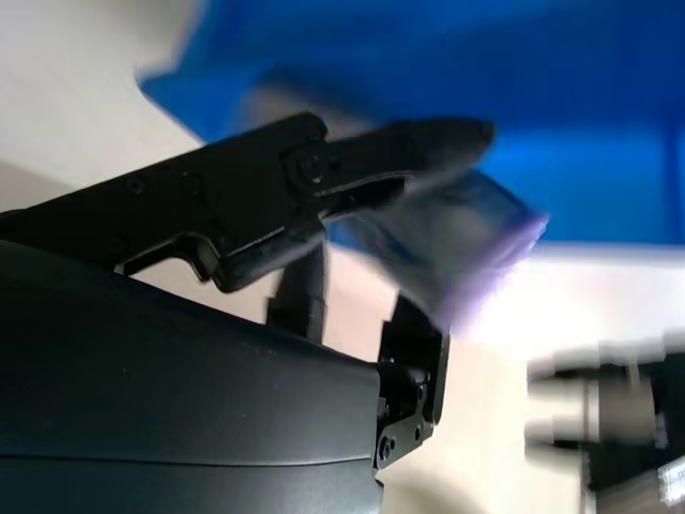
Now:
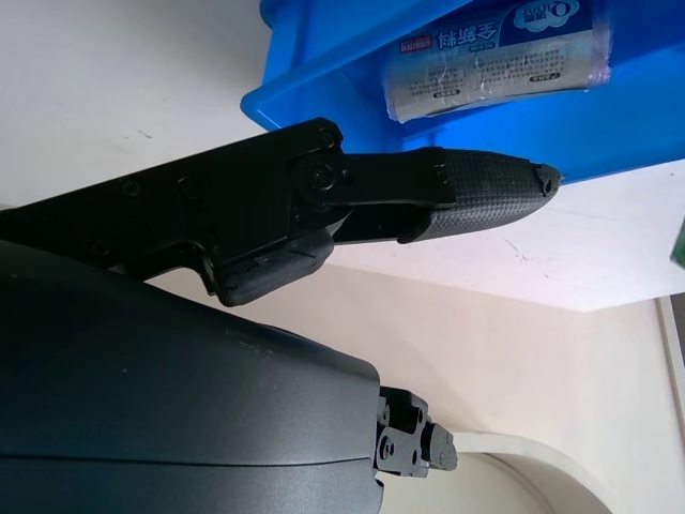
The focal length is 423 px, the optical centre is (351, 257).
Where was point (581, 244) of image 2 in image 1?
[528, 307]
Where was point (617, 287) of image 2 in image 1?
[556, 353]
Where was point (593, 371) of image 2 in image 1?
[520, 422]
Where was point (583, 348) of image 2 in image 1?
[516, 398]
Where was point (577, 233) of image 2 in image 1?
[526, 296]
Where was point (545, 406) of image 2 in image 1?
[466, 448]
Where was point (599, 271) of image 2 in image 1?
[542, 335]
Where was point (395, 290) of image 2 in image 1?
[343, 303]
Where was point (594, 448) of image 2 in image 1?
[504, 498]
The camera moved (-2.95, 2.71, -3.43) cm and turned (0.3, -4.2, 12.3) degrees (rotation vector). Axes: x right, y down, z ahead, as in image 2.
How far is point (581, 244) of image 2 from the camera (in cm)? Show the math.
Match in image 1: (528, 307)
Lens distortion: small
With the camera's turn undone = (528, 307) rotated by (-0.3, 4.2, -12.3) degrees = (573, 267)
Shift in y = 267 - 244 = 23 px
Pixels from centre = 267 - 257 = 10 px
Depth = (focal length * move down - pixels from centre * move ahead) / shift = (423 * 2.71 - 10 * (-3.43)) / 23 = (1146.33 - (-34.3)) / 23 = 1180.63 / 23 = 51.3 cm
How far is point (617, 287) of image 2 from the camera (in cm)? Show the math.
Match in image 1: (556, 353)
Lens distortion: small
With the camera's turn undone = (556, 353) rotated by (-0.3, 4.2, -12.3) degrees = (613, 308)
Shift in y = 308 - 287 = 21 px
Pixels from centre = 308 - 257 = 51 px
Depth = (focal length * move down - pixels from centre * move ahead) / shift = (423 * 2.71 - 51 * (-3.43)) / 21 = (1146.33 - (-174.93)) / 21 = 1321.26 / 21 = 62.9 cm
